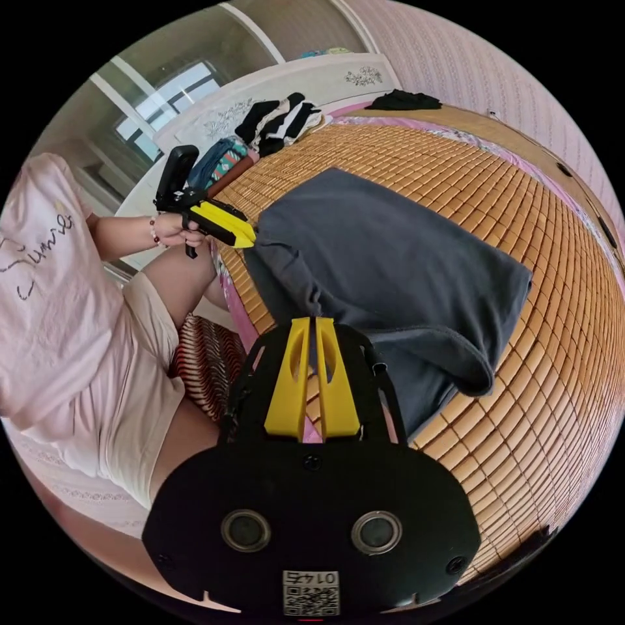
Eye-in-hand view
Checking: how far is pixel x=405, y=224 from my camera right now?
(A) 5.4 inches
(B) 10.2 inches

B

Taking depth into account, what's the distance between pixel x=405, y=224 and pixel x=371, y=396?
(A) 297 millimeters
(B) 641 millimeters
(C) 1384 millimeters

A

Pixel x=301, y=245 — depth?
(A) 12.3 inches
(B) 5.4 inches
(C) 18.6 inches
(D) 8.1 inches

A

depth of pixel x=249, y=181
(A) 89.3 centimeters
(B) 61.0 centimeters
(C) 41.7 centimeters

B

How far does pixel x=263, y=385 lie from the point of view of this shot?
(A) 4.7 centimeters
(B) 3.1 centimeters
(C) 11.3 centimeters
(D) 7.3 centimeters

D

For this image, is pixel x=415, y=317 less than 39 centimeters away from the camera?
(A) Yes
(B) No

A

